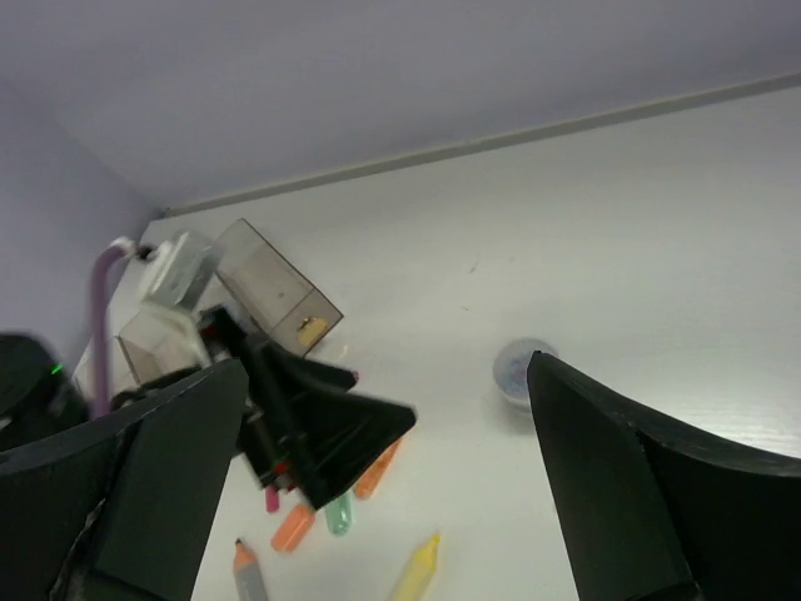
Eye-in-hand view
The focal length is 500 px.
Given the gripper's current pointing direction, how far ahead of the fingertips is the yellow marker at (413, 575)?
The along-axis distance from the fingertips to the yellow marker at (413, 575) works out to 0.8 cm.
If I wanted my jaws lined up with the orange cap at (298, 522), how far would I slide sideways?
The side offset from the fingertips to the orange cap at (298, 522) works out to 9.4 cm left.
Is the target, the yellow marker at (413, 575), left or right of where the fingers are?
From the hand's current position, the yellow marker at (413, 575) is to the right.
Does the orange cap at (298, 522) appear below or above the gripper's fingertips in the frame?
In the frame, the orange cap at (298, 522) is below the gripper's fingertips.
